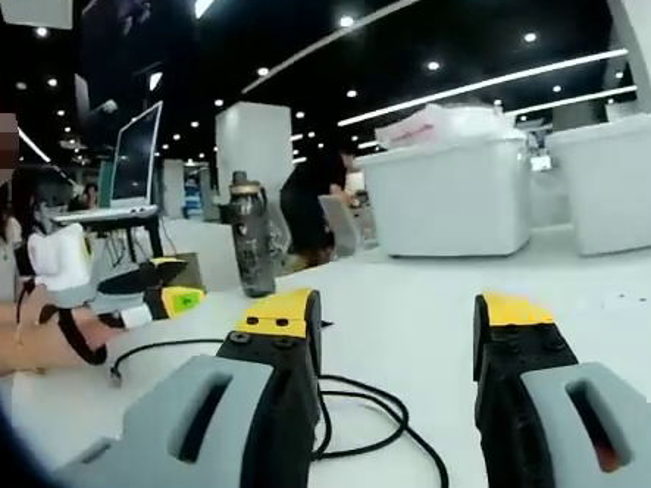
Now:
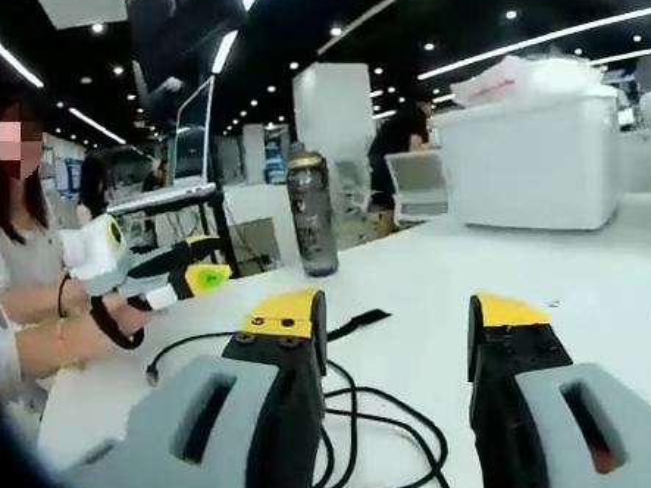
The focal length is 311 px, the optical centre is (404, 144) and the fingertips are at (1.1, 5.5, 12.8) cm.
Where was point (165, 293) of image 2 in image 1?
[140, 312]
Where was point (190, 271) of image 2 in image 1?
[166, 293]
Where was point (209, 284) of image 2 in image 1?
[184, 306]
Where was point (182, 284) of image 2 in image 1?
[158, 305]
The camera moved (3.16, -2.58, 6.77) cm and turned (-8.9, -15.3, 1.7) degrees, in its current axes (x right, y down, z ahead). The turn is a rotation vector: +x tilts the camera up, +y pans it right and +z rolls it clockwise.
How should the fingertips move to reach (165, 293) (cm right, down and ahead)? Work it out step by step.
Match in image 1: (140, 312)
Lens distortion: too large to triangulate
Estimated depth: about 20.6 cm
Right of the camera: about -23.0 cm
Down from the camera: about 14.3 cm
From the fingertips = (right, down, depth) - fingertips = (-23.0, 14.3, 20.6) - (1.1, 5.5, 12.8) = (-24.1, 8.8, 7.8) cm
Would closing now pinch that exact spot? no
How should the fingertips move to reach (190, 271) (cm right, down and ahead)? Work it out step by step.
Match in image 1: (166, 293)
Lens distortion: too large to triangulate
Estimated depth: about 23.1 cm
Right of the camera: about -20.9 cm
Down from the camera: about 12.4 cm
From the fingertips = (right, down, depth) - fingertips = (-20.9, 12.4, 23.1) - (1.1, 5.5, 12.8) = (-22.0, 6.9, 10.3) cm
Would closing now pinch that exact spot? no
